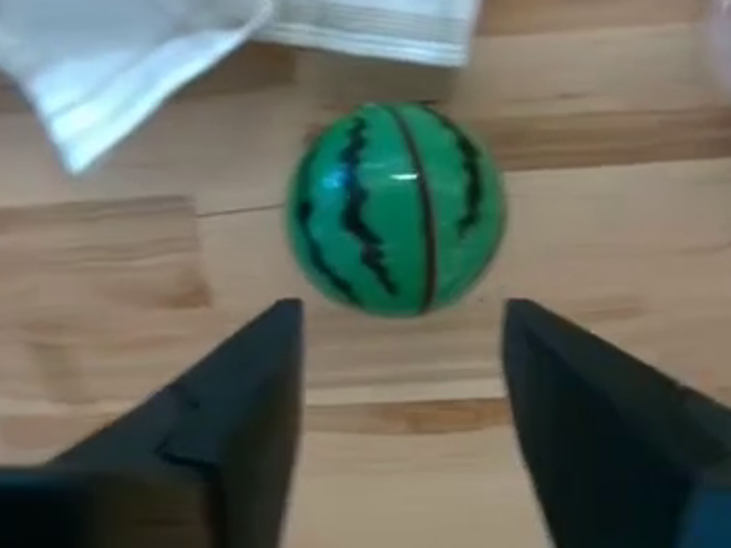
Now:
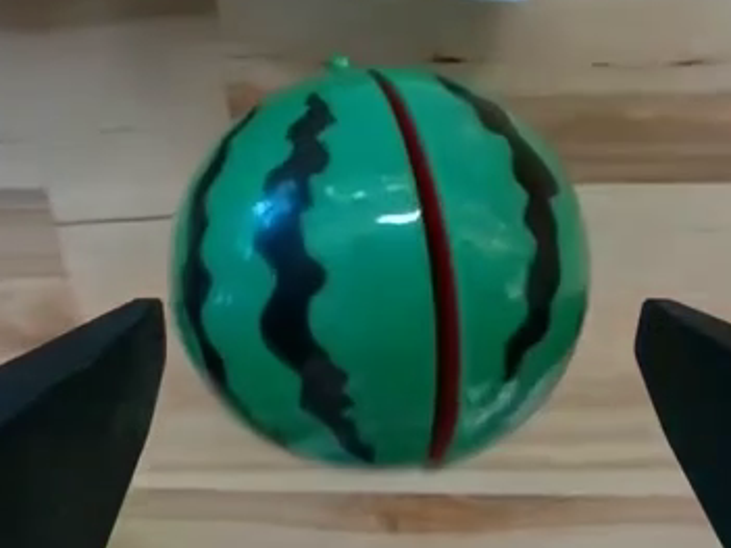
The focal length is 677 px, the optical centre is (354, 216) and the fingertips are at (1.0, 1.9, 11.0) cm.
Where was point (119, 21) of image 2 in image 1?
[244, 91]
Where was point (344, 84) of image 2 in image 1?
[372, 112]
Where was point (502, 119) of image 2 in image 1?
[454, 124]
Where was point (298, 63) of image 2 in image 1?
[343, 109]
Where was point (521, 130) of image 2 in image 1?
[464, 129]
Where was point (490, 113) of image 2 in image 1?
[446, 120]
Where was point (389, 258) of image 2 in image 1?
[399, 196]
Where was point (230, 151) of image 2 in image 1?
[317, 147]
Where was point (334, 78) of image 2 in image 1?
[365, 111]
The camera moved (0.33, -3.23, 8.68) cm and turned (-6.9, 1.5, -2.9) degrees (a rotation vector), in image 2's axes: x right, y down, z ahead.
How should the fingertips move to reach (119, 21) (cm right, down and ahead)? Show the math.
In image 1: (244, 91)
Lens distortion: small
Corrected for the turn = (244, 91) rotated by (6.9, -1.5, 2.9) degrees = (231, -3)
Parallax in x = 231 - 119 = 112 px
Pixels from centre = 231 - 354 = -123 px
Depth = (focal length * move right - pixels from centre * move ahead) / parallax = (677 * 0.33 - (-123) * 8.68) / 112 = (223.41 - (-1067.64)) / 112 = 1291.05 / 112 = 11.5 cm
Right of the camera = (x - centre x) * depth / focal length = (119 - 354) * 11.5 / 677 = -4.0 cm
Down from the camera = (y - centre y) * depth / focal length = (21 - 216) * 11.5 / 677 = -3.3 cm
Offset = (right, down, depth) - fingertips = (-4.0, -3.3, 11.5) - (1.0, 1.9, 11.0) = (-5.0, -5.2, 0.5) cm
If I closed now, would that point be between the fingertips? no
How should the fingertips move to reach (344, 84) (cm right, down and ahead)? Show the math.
In image 1: (372, 112)
Lens distortion: small
Corrected for the turn = (372, 112) rotated by (6.9, -1.5, 2.9) degrees = (362, 27)
Parallax in y = 27 - 84 = -57 px
Pixels from centre = 27 - 216 = -189 px
Depth = (focal length * move down - pixels from centre * move ahead) / parallax = (677 * (-3.23) - (-189) * 8.68) / (-57) = (-2186.71 - (-1640.52)) / (-57) = -546.19 / (-57) = 9.6 cm
Right of the camera = (x - centre x) * depth / focal length = (344 - 354) * 9.6 / 677 = -0.1 cm
Down from the camera = (y - centre y) * depth / focal length = (84 - 216) * 9.6 / 677 = -1.9 cm
Offset = (right, down, depth) - fingertips = (-0.1, -1.9, 9.6) - (1.0, 1.9, 11.0) = (-1.1, -3.8, -1.4) cm
If I closed now, would that point be between the fingertips? no
